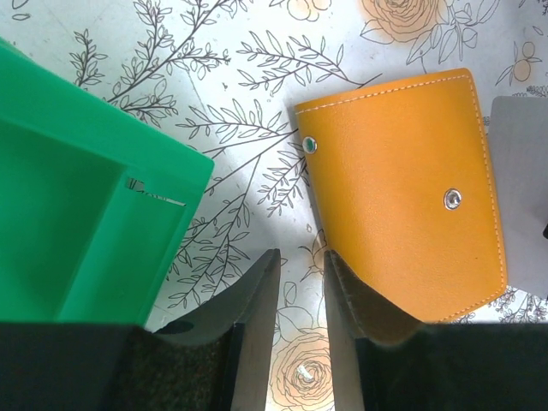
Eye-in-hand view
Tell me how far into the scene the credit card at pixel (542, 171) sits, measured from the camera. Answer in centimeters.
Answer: 13.8 centimeters
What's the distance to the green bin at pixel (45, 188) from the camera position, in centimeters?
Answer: 12.9 centimeters
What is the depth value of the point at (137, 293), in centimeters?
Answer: 10.3 centimeters
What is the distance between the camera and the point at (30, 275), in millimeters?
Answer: 130 millimeters
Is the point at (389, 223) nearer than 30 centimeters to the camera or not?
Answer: yes
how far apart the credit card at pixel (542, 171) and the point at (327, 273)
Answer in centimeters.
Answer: 9.7 centimeters
